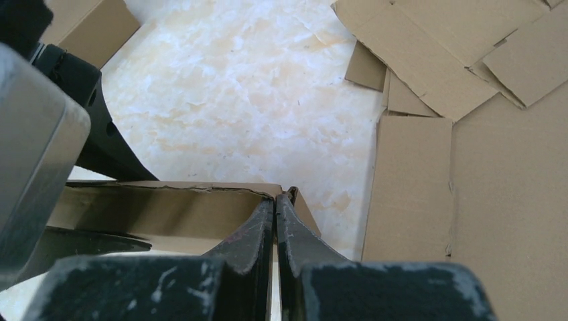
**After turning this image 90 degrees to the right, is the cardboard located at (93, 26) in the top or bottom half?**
top

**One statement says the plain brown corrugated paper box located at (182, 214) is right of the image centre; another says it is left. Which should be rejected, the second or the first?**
the first

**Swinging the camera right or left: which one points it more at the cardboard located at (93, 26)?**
left

